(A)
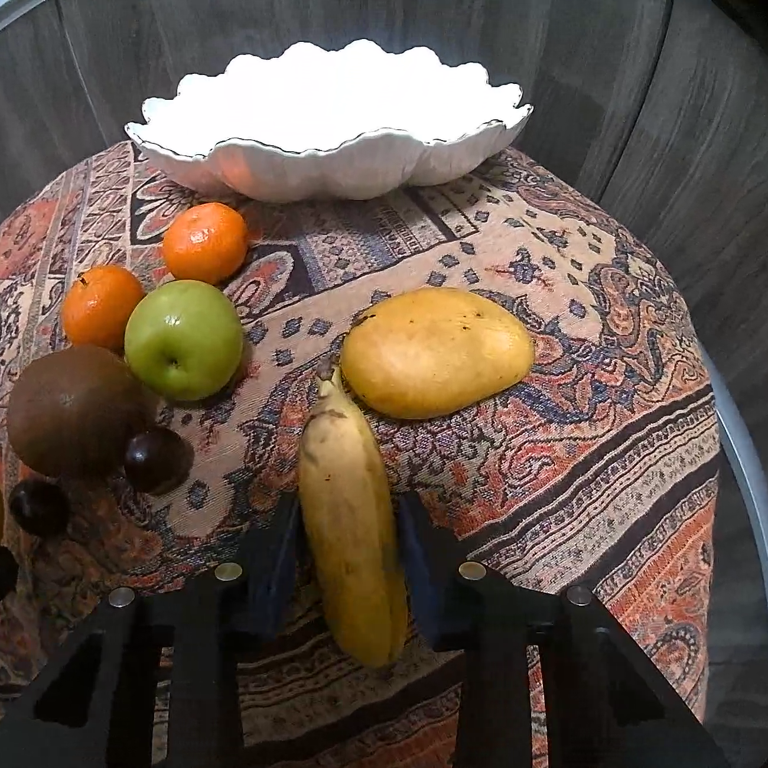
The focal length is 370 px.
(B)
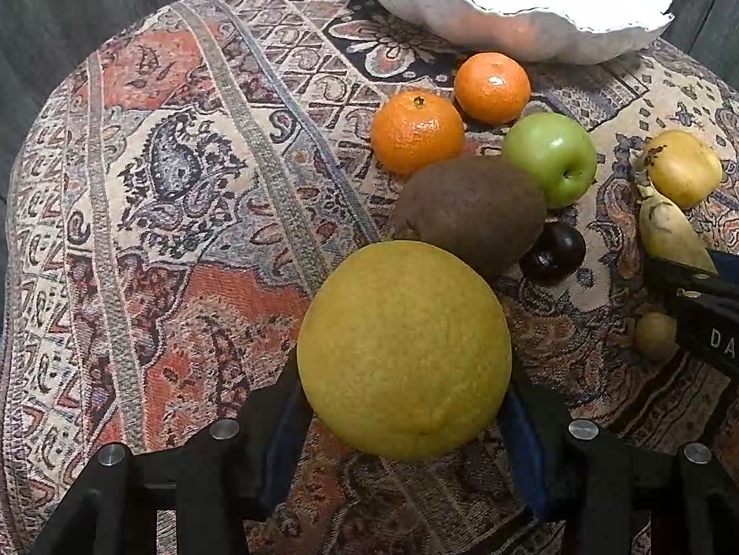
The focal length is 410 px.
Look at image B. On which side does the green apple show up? right
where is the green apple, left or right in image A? left
